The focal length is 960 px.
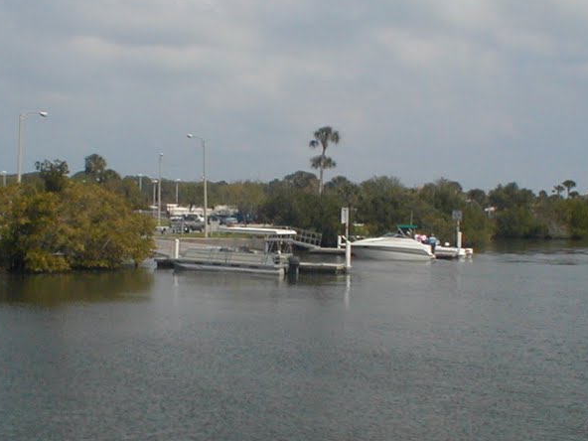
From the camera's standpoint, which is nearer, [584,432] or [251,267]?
[584,432]

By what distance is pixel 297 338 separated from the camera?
29.5 metres

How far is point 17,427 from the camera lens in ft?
54.9

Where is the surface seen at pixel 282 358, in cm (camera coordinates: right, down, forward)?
(-31, 367, 2542)

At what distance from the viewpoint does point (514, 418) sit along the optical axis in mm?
18734

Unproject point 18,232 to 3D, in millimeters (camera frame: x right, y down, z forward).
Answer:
(-14330, 647, 49283)

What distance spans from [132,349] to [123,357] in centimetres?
139

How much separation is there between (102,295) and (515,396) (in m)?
23.7

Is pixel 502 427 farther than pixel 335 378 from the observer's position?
No

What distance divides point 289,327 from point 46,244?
22129 millimetres

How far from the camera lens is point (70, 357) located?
80.1 ft

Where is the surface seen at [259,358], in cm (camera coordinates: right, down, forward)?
(-91, 365, 2524)

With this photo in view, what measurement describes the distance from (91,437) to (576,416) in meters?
9.53

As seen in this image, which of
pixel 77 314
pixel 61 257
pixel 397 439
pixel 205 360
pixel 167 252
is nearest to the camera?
pixel 397 439

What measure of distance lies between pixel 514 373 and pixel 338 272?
36.5 metres

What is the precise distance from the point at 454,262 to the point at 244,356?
51.2 m

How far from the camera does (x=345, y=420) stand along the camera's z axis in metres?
18.2

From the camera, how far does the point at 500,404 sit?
20.0 m

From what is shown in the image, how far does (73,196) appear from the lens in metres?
51.7

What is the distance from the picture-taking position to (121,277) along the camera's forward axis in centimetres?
5003

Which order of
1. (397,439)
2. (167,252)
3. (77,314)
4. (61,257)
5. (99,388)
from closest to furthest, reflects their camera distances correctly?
(397,439) → (99,388) → (77,314) → (61,257) → (167,252)

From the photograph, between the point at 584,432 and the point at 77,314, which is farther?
the point at 77,314

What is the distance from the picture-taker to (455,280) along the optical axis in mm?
56153
